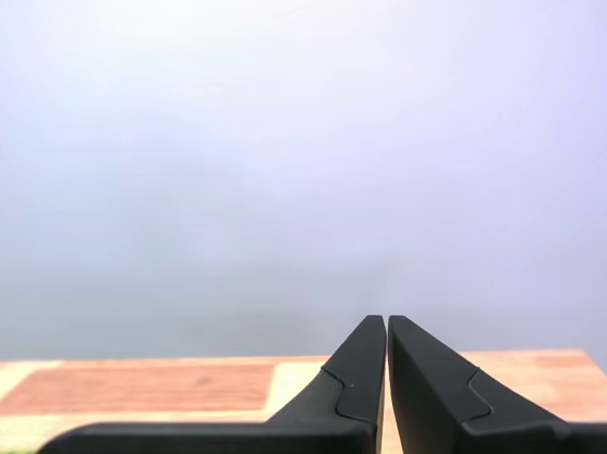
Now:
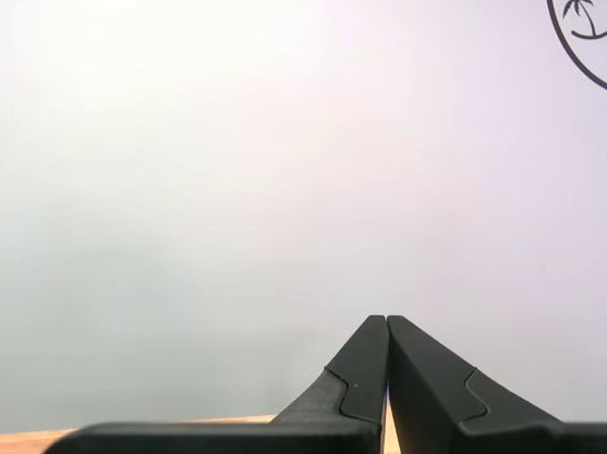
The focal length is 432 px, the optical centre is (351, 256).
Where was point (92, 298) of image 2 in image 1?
[189, 225]
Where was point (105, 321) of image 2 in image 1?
[202, 246]
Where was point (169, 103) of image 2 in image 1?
[249, 16]
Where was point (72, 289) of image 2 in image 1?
[171, 215]
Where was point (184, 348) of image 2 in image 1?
[276, 273]
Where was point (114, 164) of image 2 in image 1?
[199, 88]
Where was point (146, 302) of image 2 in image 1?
[238, 228]
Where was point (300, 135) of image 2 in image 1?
[390, 44]
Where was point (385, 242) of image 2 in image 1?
[482, 164]
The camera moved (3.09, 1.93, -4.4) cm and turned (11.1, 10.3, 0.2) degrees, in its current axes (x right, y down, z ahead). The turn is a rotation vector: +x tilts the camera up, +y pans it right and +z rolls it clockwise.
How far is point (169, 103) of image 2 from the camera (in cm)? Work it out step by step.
In image 1: (249, 16)
Lens distortion: small
With the camera's turn undone = (249, 16) rotated by (-11.1, -10.3, -0.2) degrees = (174, 106)
Parallax in x = 174 - 169 = 5 px, too small to triangulate
Estimated depth: about 90.0 cm
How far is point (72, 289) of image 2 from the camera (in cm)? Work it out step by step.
In image 1: (171, 215)
Lens distortion: small
With the camera's turn undone = (171, 215) rotated by (-11.1, -10.3, -0.2) degrees = (71, 300)
Parallax in y = 300 - 289 = 11 px
Pixels from centre = 300 - 256 = 44 px
Depth = (focal length * move down - pixels from centre * move ahead) / parallax = (432 * 1.93 - 44 * (-4.4)) / 11 = (833.76 - (-193.6)) / 11 = 1027.36 / 11 = 93.4 cm
